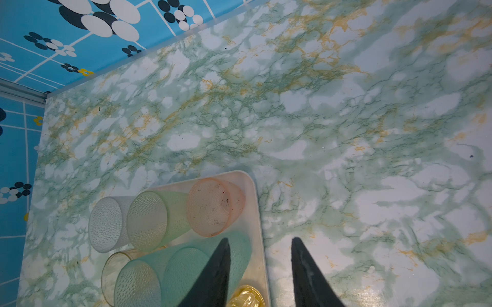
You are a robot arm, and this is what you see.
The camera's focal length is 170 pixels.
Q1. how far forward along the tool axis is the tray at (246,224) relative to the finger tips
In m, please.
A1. about 0.148 m

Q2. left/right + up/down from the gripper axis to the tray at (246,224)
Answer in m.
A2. left by 0.019 m / down by 0.154 m

